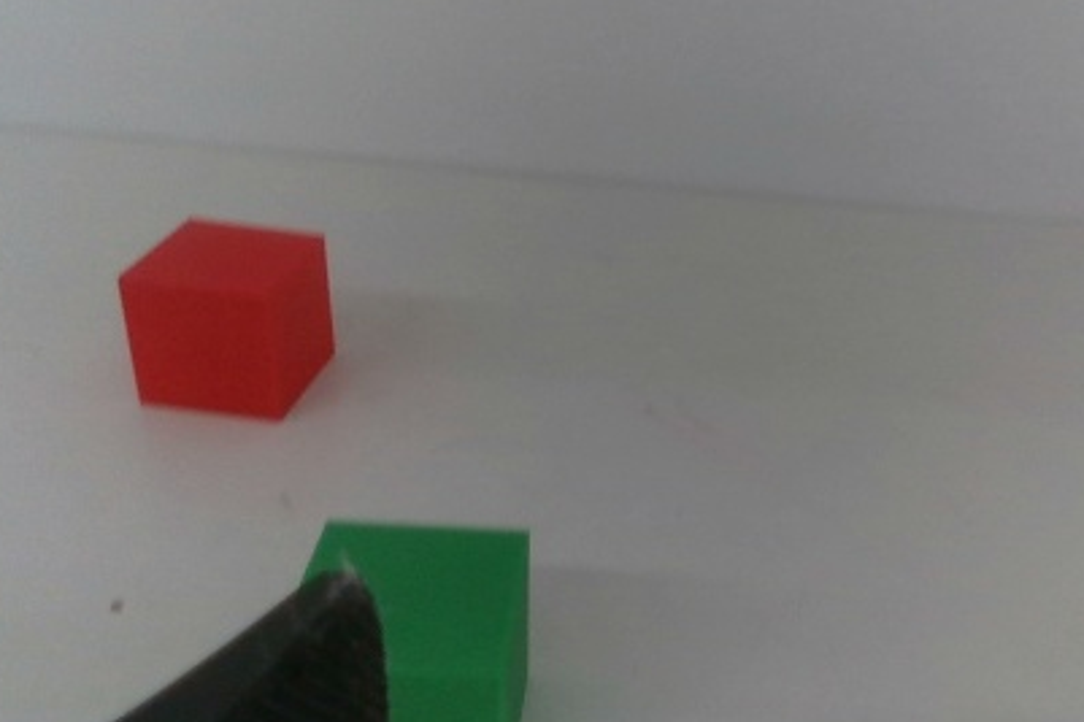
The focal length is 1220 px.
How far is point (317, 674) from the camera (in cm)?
9.5
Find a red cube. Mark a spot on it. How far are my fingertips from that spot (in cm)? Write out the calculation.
Where the fingertips would meet: at (763, 653), depth ≈ 11.9 cm
Red cube: at (223, 293), depth ≈ 40.7 cm
Ahead = object depth - fingertip depth = 40.7 - 11.9 = 28.8 cm
Right of the fingertips ≈ -16.3 cm
Down from the fingertips ≈ -4.3 cm
Total distance = sqrt(ahead^2 + right^2 + down^2) = sqrt(28.8^2 + (-16.3)^2 + (-4.3)^2) = 33.4 cm
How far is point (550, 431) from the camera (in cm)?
42.7
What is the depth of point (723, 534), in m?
0.39
